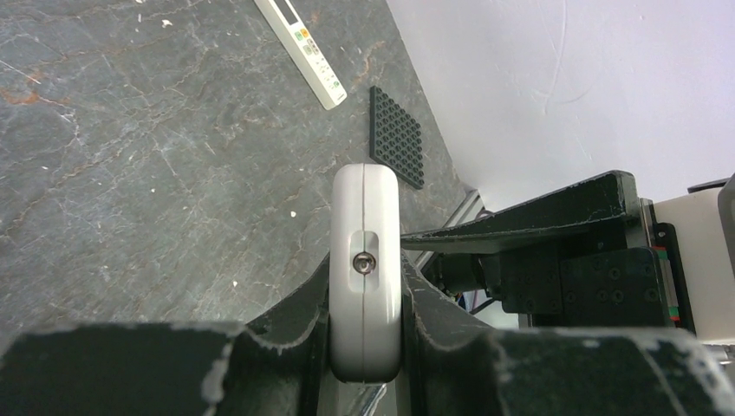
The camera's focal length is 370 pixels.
Prompt: Tell me which of the point at 429,129 and the point at 360,96 sits nearer to the lens.
Options: the point at 429,129 | the point at 360,96
Response: the point at 360,96

Prompt: What's the depth to the point at 645,87?
Options: 0.908 m | 0.307 m | 0.632 m | 0.440 m
Response: 0.632 m

Prompt: Less than 0.06 m between the lens and the point at 389,215?
Options: Yes | No
Response: No

Prompt: Okay, the point at 365,187 versus the point at 391,35: which one's closer to the camera?
Options: the point at 365,187 | the point at 391,35
Response: the point at 365,187

Prompt: depth of the point at 113,101
Options: 0.270 m | 0.150 m
Response: 0.270 m

Prompt: I want to know how far the point at 365,187 is from the point at 113,101.
Options: 0.414 m | 0.268 m
Response: 0.268 m

Prompt: How far is the point at 360,96 to the point at 645,87?
Options: 0.146 m | 0.269 m | 0.079 m | 0.494 m
Response: 0.494 m

